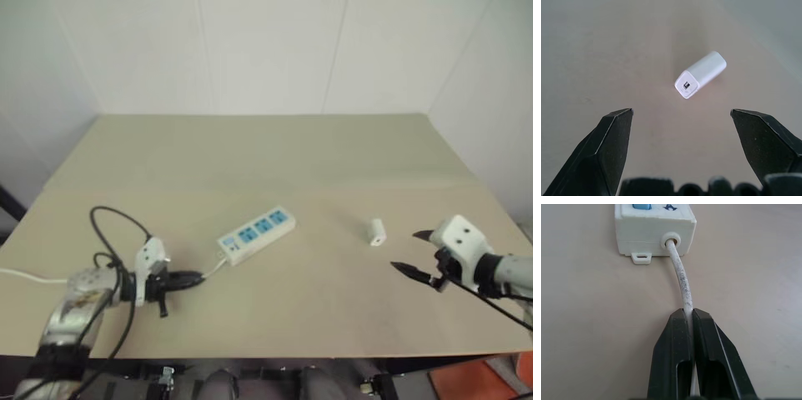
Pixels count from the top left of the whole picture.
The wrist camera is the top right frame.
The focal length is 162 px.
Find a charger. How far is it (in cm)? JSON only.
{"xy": [700, 74], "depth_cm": 15.3}
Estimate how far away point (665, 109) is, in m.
0.169
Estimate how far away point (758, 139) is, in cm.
7.5
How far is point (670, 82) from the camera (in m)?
0.183
